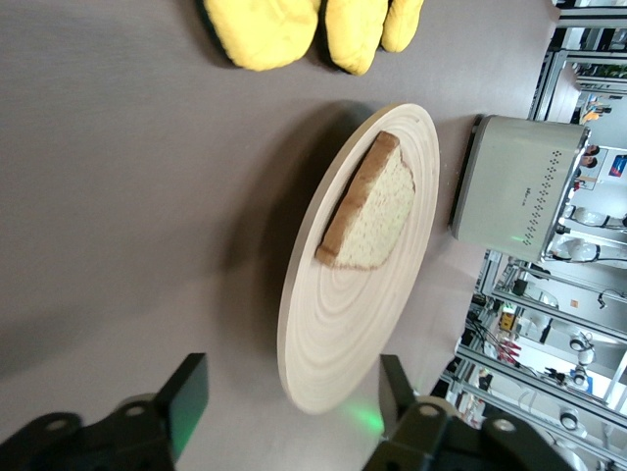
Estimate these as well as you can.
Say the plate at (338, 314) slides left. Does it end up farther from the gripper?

no

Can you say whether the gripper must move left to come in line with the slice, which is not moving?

no

